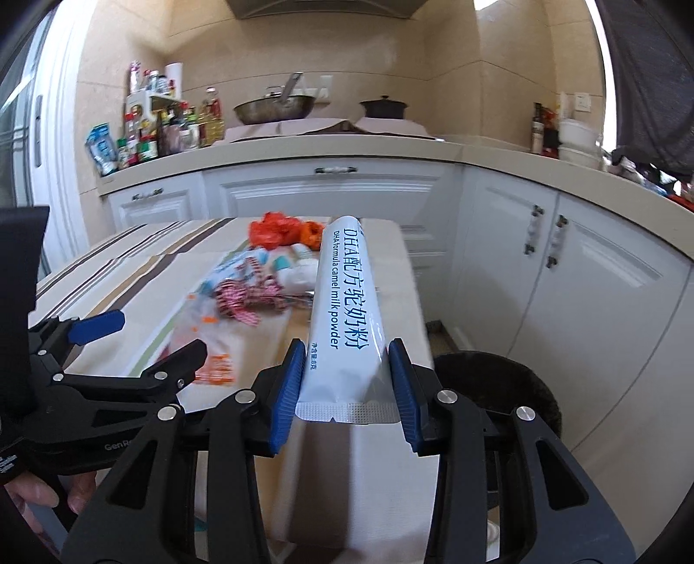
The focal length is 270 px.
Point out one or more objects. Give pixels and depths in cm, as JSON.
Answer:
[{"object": "dark round bin", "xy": [512, 391], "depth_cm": 38.4}, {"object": "long white milk powder sachet", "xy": [345, 304], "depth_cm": 12.9}]

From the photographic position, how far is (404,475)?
0.373 feet

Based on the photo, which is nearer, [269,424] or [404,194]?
[269,424]

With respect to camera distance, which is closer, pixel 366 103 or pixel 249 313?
pixel 249 313

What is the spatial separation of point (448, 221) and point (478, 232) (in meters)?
0.134

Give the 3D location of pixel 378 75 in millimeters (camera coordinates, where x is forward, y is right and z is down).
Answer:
(1019, 147, -996)

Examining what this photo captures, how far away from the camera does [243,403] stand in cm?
7.3

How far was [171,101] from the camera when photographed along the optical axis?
745 millimetres

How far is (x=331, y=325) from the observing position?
121 mm

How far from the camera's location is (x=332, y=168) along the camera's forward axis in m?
0.699

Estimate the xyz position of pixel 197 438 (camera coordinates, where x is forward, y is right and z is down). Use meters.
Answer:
(0.061, -0.045, 0.048)

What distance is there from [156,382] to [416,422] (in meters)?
0.109

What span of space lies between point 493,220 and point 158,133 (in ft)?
3.543

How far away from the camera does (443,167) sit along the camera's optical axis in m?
0.749

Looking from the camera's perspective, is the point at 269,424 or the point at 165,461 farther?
the point at 269,424

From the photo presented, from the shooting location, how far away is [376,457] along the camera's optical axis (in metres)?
0.125

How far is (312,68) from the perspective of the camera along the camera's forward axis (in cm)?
96.6

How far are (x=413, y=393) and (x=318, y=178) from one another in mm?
724
